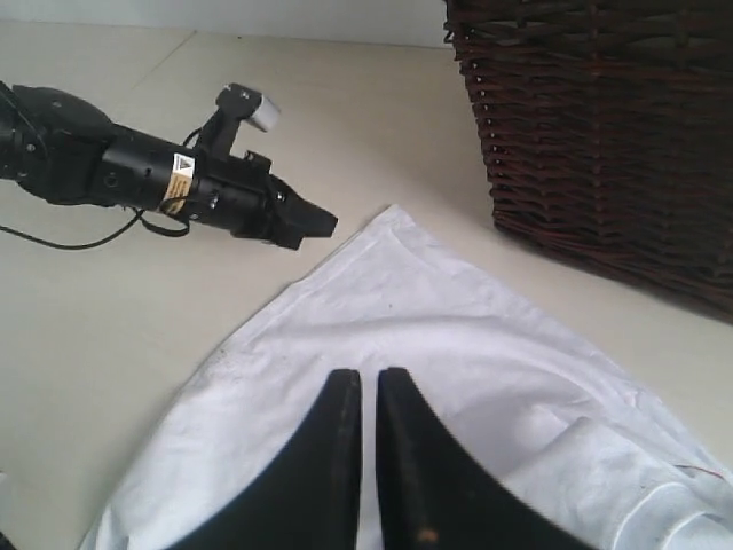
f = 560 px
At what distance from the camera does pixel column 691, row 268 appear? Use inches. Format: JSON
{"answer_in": 16}
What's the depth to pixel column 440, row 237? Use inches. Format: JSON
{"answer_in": 21}
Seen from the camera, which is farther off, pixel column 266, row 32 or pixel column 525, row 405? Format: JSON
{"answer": "pixel column 266, row 32"}
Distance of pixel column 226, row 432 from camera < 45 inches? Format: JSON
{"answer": true}
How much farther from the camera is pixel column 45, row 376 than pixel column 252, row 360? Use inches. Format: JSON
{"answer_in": 3}
